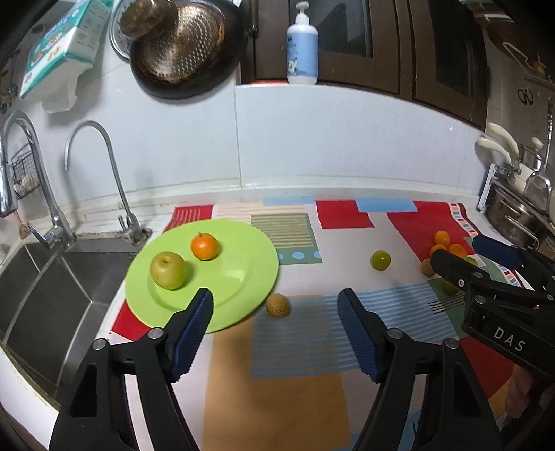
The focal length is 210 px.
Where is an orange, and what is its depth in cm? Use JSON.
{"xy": [205, 246], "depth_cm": 28.7}
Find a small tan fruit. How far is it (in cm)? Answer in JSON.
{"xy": [278, 305], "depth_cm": 22.1}
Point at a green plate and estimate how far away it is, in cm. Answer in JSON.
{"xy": [243, 274], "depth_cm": 27.8}
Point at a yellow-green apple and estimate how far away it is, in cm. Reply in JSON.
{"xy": [168, 265], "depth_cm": 23.3}
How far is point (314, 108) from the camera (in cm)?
34.2
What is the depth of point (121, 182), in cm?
40.0
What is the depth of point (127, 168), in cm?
38.2
